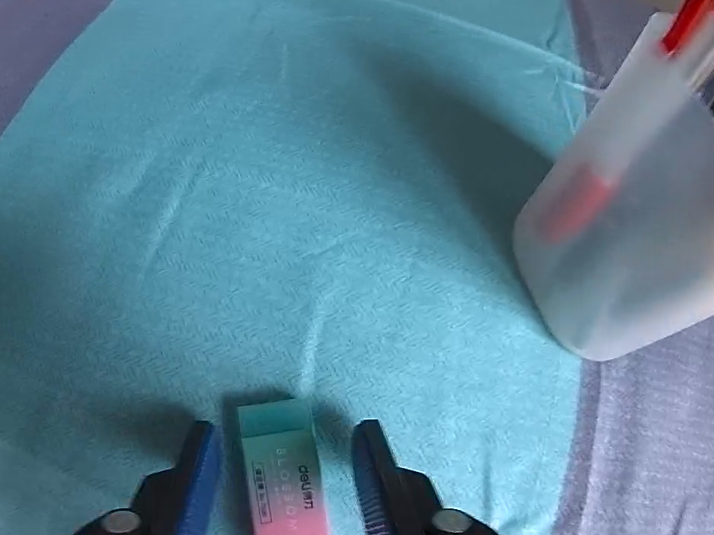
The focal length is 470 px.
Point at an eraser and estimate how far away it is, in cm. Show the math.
Location: (290, 521)
Opposite edges: (249, 495), (321, 484)
Span in the image = sqrt((321 - 249)^2 + (495 - 484)^2) = 73 px
True span: about 1.9 cm
Depth = focal length * true span / span in the image = 470 * 1.9 / 73 = 12.2 cm
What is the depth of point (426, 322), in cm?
14.3
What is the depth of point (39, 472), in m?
0.12
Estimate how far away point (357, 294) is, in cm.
14.6
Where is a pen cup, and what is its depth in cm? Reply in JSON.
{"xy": [648, 230], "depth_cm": 8.6}
